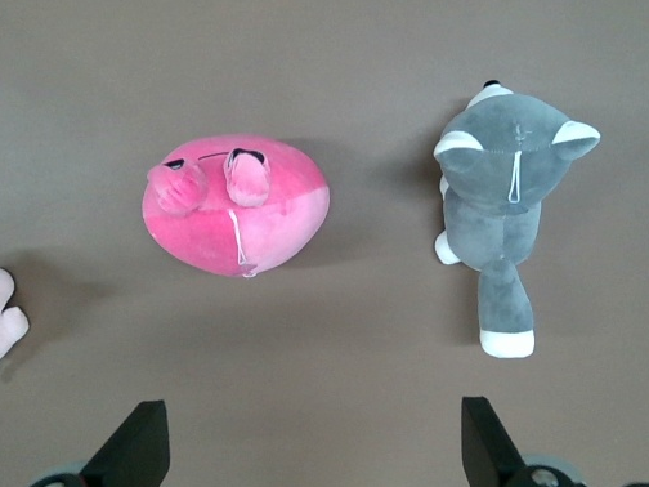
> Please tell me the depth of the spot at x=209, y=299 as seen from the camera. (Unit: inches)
roughly 24.6 inches
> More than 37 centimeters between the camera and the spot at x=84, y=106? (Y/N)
Y
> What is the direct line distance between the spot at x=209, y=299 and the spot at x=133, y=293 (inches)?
roughly 3.8 inches
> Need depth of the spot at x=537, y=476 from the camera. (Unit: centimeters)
roughly 10.5 centimeters
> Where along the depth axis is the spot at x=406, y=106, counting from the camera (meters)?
roughly 0.569 meters
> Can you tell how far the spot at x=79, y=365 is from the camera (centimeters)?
roughly 65.4 centimeters
